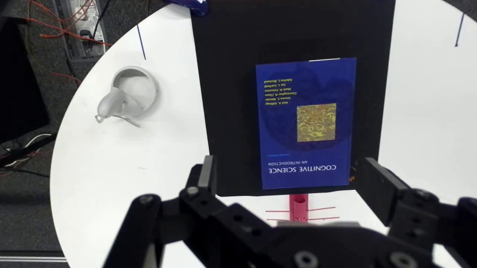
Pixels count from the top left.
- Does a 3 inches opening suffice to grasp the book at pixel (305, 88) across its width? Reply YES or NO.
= NO
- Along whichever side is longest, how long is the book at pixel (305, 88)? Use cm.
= 25.8
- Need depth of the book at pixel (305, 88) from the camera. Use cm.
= 47.6
